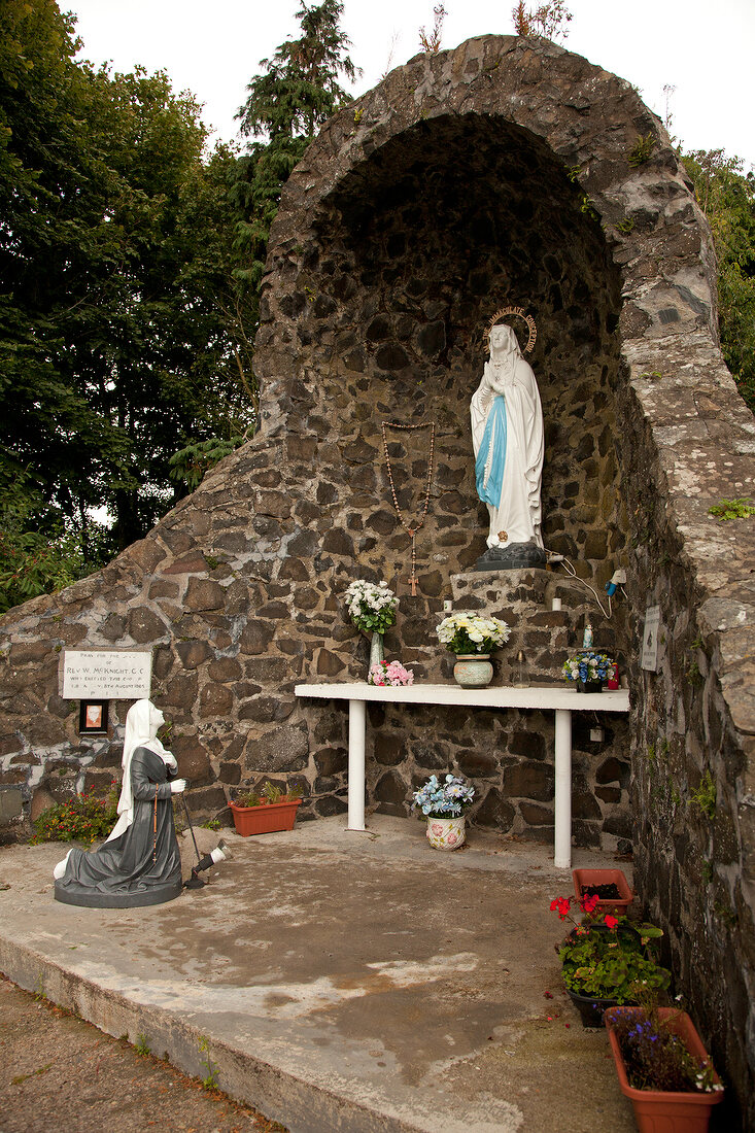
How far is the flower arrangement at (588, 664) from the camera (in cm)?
532.4
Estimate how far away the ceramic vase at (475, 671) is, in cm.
595.3
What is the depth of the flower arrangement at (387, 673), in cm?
657.0
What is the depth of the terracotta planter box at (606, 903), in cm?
385.7
